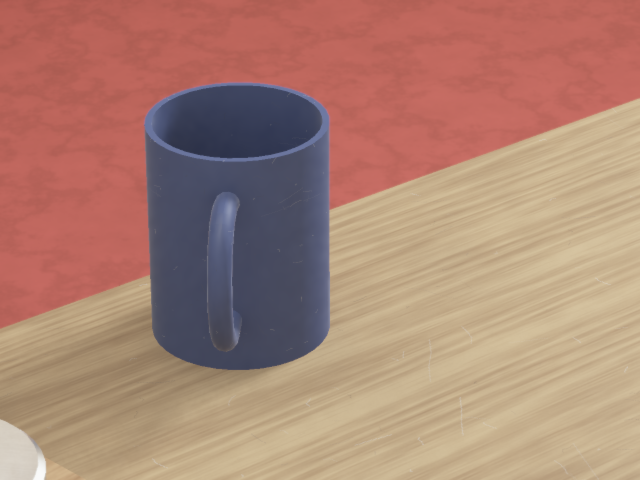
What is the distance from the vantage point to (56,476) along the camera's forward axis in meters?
0.976

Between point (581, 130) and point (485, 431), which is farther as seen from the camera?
point (581, 130)

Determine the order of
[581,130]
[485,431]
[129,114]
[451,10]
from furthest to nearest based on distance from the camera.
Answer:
[451,10], [129,114], [581,130], [485,431]

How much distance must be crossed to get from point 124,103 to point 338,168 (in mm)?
320

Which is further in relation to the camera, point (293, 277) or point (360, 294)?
point (360, 294)

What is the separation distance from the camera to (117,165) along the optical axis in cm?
295.2

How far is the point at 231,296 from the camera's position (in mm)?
993

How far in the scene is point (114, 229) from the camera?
2.810 metres

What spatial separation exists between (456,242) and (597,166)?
106 mm

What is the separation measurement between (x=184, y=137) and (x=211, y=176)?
2.60 inches

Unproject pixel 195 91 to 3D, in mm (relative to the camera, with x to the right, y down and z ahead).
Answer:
(-53, -63, 1062)

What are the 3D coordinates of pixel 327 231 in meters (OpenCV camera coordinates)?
(0.003, -0.004, 1.050)

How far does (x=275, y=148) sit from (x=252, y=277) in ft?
0.243

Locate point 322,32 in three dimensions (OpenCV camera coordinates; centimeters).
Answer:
(0.3, -27.2, 329.9)

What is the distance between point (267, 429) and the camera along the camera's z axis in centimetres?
100.6

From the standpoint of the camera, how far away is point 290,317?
1.043m

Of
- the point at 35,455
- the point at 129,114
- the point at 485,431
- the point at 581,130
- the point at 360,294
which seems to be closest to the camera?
the point at 35,455

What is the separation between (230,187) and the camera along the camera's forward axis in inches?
39.64

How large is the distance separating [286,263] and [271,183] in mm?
39

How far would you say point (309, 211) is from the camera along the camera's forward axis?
102.8cm

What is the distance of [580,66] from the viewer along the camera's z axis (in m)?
3.200

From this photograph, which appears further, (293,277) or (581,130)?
(581,130)

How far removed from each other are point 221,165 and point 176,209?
0.104ft
